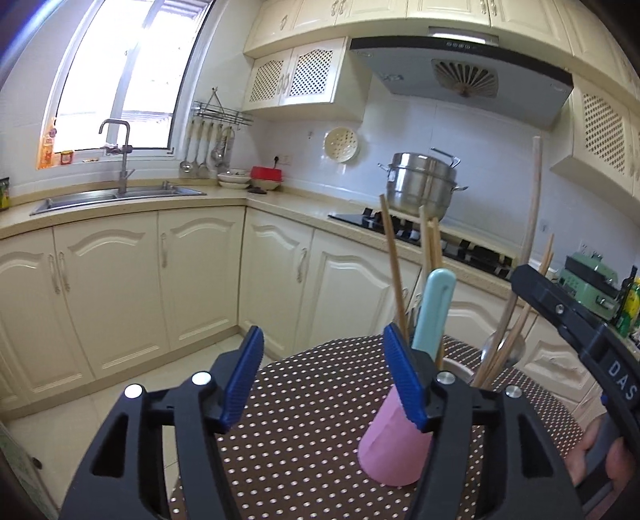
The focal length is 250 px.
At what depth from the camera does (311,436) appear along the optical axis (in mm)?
200

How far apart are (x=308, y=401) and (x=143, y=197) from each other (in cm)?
94.4

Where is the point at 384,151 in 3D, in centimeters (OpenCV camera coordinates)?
(34.2, -64.0, 121.7)

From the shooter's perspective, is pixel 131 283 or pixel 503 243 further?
pixel 503 243

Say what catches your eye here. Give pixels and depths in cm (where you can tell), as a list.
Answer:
- light blue handle (434,312): 16.0 cm
- pink cup (394,448): 14.2 cm
- steel steamer pot (420,184): 82.5 cm
- brown polka-dot table (304,424): 21.3 cm
- black hob (420,236)
- long wooden-handled utensil (530,224)

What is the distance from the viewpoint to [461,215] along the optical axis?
3.447ft

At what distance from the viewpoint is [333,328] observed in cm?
92.4

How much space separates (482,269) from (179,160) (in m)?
1.586

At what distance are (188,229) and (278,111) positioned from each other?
945 millimetres

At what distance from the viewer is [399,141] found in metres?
1.153

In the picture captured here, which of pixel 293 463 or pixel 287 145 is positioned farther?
pixel 287 145

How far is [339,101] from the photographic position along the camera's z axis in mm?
1025

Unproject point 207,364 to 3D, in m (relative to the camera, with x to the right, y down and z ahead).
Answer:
(-0.554, 0.469, 1.037)

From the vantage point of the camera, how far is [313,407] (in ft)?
0.776

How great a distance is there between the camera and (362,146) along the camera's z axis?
1.281m

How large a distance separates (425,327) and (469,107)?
4.275 feet

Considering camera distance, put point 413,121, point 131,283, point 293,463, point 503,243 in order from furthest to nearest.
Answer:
point 413,121
point 503,243
point 131,283
point 293,463

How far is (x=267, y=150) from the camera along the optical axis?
1.664 meters
